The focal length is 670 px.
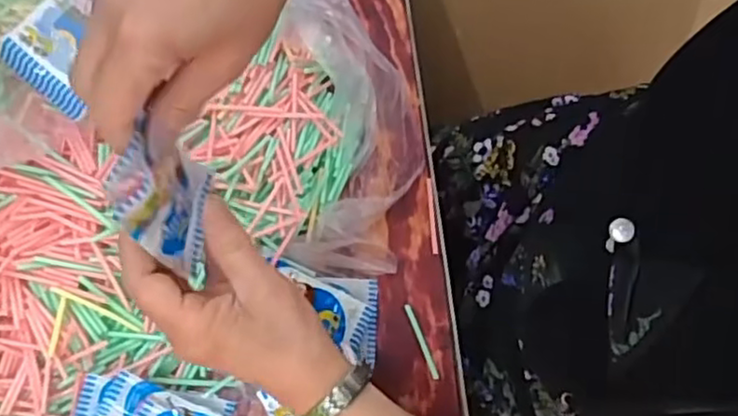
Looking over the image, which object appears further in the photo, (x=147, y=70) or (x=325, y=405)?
(x=325, y=405)

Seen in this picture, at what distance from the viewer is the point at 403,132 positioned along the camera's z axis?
1.723ft

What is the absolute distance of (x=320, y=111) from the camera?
51.9 cm

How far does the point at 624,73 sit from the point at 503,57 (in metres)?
0.153

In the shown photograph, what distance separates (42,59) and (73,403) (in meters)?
0.239

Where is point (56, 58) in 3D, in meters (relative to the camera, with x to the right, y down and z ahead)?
(-0.213, -0.102, 0.456)

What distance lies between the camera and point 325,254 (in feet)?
1.647

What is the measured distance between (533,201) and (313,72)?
0.689ft

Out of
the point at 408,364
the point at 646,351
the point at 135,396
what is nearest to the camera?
the point at 646,351

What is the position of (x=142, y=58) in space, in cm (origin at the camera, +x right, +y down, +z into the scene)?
(-9.4, -6.2, 27.8)

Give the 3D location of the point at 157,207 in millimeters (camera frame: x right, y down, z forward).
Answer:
(-101, 0, 318)

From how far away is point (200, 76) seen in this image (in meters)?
0.307

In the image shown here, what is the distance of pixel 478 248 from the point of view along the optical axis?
0.576 m

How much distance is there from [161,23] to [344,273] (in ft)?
0.885

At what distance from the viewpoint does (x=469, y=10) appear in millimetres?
737

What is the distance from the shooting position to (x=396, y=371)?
498mm

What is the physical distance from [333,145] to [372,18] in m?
0.133

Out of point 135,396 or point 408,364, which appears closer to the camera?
point 135,396

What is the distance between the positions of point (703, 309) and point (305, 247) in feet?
1.010

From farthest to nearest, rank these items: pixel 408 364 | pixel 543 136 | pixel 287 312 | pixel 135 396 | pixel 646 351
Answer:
pixel 543 136
pixel 408 364
pixel 135 396
pixel 287 312
pixel 646 351

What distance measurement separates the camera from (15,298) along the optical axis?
46.5 cm

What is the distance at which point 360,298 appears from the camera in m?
0.501

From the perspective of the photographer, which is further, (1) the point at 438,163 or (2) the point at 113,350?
(1) the point at 438,163
